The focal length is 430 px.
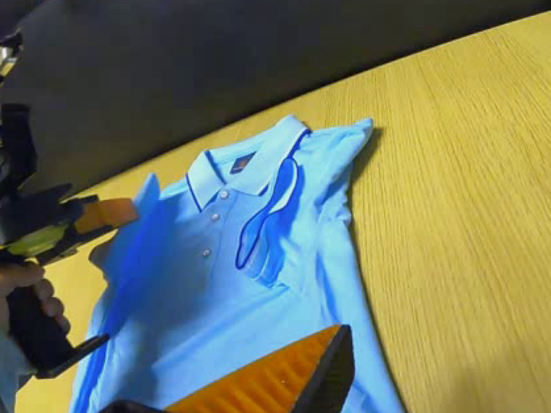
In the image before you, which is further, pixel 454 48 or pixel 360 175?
pixel 454 48

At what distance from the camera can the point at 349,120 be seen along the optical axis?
44.2 cm

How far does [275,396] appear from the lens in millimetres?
109

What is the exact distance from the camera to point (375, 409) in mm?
204

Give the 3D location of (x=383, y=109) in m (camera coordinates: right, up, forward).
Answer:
(0.110, 0.114, 0.416)

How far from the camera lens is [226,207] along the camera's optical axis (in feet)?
1.40

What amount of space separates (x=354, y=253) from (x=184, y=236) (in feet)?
0.68

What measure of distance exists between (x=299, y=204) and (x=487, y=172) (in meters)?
0.15

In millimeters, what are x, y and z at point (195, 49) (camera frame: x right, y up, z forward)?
(-116, 214, 502)

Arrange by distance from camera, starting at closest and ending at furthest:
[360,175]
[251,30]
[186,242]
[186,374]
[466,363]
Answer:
[466,363] < [186,374] < [360,175] < [186,242] < [251,30]

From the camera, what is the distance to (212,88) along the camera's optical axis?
546mm

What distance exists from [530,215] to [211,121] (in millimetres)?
457

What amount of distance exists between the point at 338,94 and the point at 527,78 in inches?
9.08

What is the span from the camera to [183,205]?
18.61 inches

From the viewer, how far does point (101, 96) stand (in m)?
0.56

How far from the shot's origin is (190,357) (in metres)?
0.31

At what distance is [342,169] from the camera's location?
0.35m

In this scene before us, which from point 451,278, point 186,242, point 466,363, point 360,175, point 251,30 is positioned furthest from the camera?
point 251,30

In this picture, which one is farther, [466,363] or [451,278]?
[451,278]

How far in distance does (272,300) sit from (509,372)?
0.17 m

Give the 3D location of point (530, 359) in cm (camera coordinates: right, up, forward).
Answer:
(12.0, -9.6, 17.6)

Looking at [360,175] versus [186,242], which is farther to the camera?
[186,242]

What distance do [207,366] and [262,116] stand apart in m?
0.37
